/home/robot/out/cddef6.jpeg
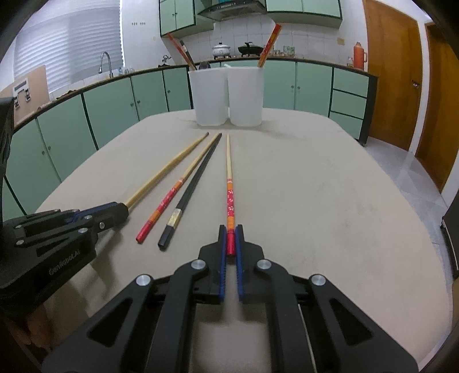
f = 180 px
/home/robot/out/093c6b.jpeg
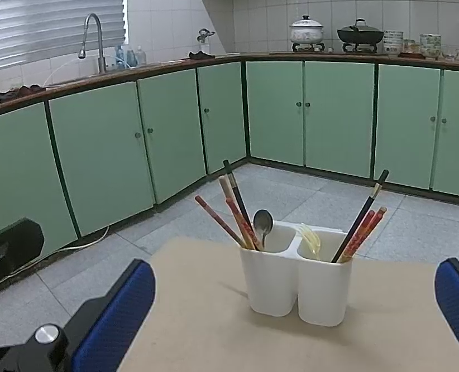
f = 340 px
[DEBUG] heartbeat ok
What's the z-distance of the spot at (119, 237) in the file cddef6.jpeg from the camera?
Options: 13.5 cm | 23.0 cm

13.5 cm

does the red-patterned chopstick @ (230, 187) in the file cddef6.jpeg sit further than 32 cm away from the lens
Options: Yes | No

No

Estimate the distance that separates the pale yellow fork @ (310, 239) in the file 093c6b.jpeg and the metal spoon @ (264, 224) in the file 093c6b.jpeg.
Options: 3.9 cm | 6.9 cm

6.9 cm

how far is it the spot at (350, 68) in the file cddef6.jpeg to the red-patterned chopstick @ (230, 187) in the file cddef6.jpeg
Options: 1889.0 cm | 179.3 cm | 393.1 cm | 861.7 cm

179.3 cm

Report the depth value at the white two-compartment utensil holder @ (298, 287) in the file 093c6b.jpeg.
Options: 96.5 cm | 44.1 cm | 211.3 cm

44.1 cm

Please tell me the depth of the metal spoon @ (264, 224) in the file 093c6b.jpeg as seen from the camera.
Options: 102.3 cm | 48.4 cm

48.4 cm

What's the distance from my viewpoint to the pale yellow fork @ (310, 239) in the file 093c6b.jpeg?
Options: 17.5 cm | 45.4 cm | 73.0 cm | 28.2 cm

45.4 cm

